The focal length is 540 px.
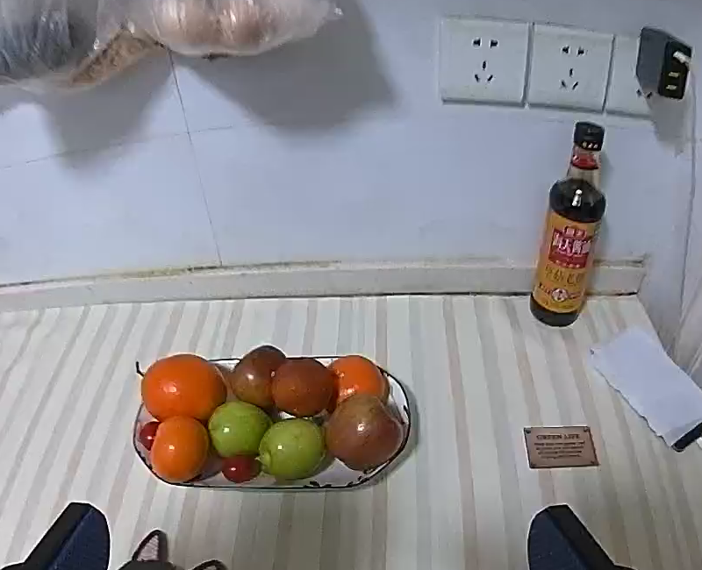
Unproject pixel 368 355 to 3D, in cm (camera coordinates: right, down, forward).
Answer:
(1.9, 7.8, 60.2)

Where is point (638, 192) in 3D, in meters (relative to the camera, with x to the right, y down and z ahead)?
(0.341, -0.119, 0.577)

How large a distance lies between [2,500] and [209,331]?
32.0 cm

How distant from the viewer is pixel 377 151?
0.57m

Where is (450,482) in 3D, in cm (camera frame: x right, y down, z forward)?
(9.4, 18.1, 47.4)

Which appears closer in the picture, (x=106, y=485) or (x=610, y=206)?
(x=106, y=485)

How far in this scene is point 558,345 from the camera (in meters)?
0.60

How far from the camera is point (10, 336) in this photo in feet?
2.17

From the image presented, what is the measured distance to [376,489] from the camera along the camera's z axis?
1.548 feet

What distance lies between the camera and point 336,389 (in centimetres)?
49.8

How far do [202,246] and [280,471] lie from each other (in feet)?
1.03

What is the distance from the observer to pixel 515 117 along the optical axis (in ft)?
1.74

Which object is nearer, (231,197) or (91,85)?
(91,85)

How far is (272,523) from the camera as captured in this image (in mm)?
448

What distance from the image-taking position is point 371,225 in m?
0.63

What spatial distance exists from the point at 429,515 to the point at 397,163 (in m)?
0.36

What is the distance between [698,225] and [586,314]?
0.18m

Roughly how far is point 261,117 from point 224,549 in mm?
422

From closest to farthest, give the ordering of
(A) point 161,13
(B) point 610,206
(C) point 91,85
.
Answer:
(A) point 161,13 < (C) point 91,85 < (B) point 610,206

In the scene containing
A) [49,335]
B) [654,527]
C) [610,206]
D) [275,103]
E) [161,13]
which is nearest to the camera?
[161,13]

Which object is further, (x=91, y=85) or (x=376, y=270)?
(x=376, y=270)

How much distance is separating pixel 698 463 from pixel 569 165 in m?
0.34

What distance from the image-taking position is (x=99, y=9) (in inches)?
15.72
